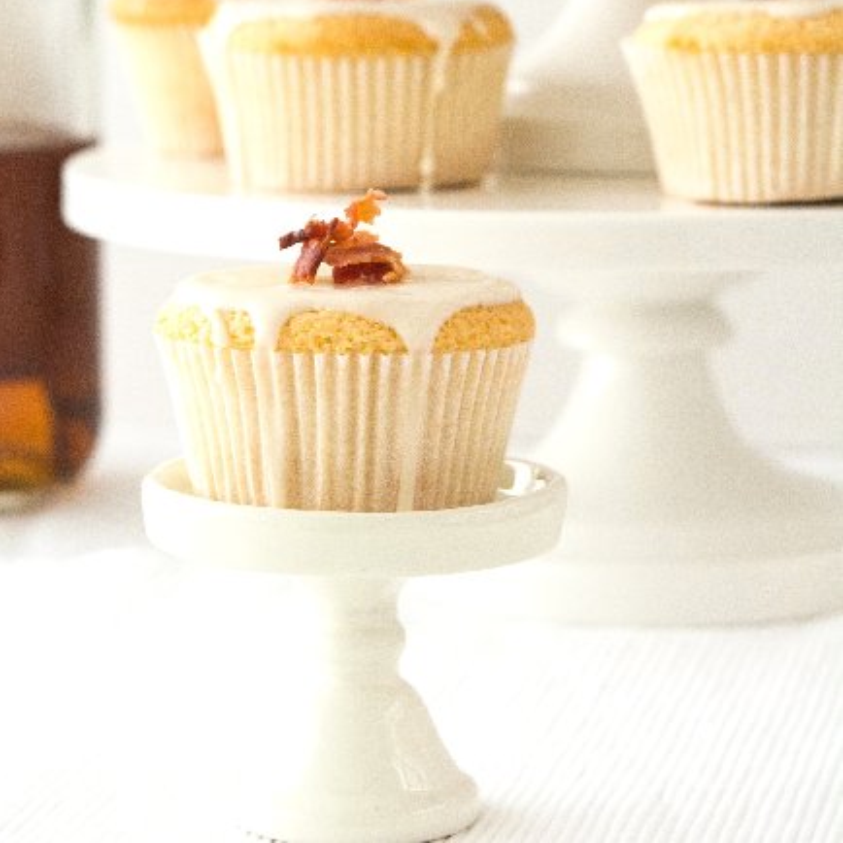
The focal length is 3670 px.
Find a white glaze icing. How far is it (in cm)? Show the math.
Position in the image: (364, 300)
Edge pixels: (169, 300), (519, 296)
Span in the image = √((519 - 169)² + (300 - 296)²) = 350 px
Actual span ≈ 6.5 cm
Depth = focal length × actual span / span in the image = 3670 × 6.5 / 350 = 68.2 cm
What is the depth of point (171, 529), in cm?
69.2
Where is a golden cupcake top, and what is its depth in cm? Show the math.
Position in the image: (346, 300)
Edge pixels: (171, 296), (525, 303)
Span in the image = √((525 - 171)² + (303 - 296)²) = 354 px
Actual span ≈ 6.6 cm
Depth = focal length × actual span / span in the image = 3670 × 6.6 / 354 = 68.4 cm
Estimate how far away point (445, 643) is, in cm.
83.6
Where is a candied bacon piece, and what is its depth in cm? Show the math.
Position in the image: (344, 247)
Edge pixels: (280, 247), (397, 251)
Span in the image = √((397 - 280)² + (251 - 247)²) = 117 px
Actual span ≈ 2.2 cm
Depth = focal length × actual span / span in the image = 3670 × 2.2 / 117 = 69.0 cm
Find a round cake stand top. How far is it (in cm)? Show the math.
Position in the image: (356, 533)
Edge pixels: (146, 529), (558, 529)
Span in the image = 558 - 146 = 412 px
Actual span ≈ 7.6 cm
Depth = focal length × actual span / span in the image = 3670 × 7.6 / 412 = 67.7 cm
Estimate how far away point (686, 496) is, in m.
0.870
